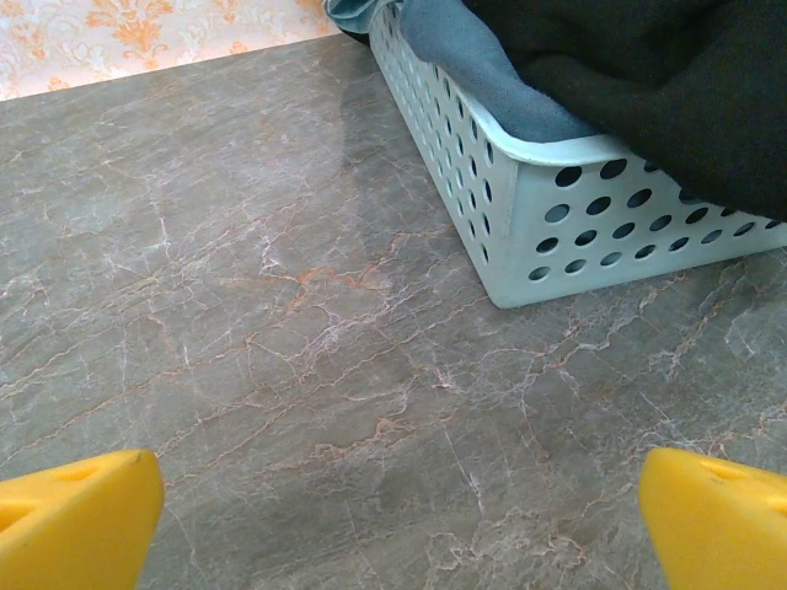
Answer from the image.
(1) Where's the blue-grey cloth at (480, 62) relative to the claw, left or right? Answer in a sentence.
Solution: The lateral correction needed for the blue-grey cloth at (480, 62) is to the right.
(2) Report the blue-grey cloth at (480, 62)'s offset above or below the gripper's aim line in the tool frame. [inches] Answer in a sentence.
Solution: In end-effector coordinates, the vertical delta from the gripper's pointing axis to the blue-grey cloth at (480, 62) is 2.8 in up.
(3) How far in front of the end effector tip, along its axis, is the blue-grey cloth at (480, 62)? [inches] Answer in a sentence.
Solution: The axial distance from the jaws to the blue-grey cloth at (480, 62) is 3.3 in.
